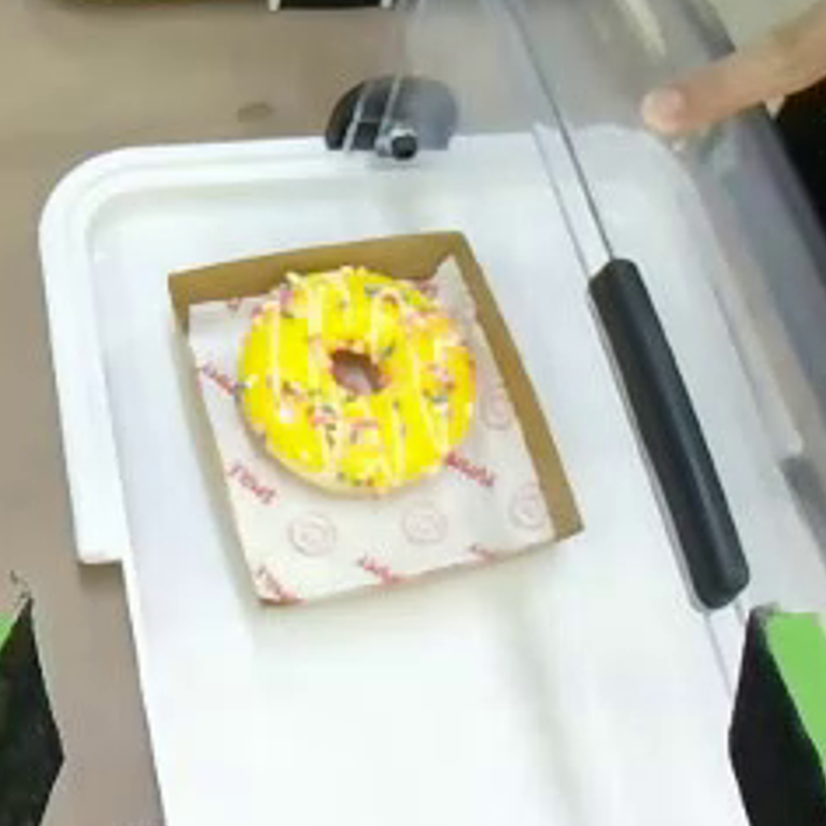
For the yellow donut at (351, 358), the width is nine centimetres.
The camera is separated from the yellow donut at (351, 358) by fifty centimetres.
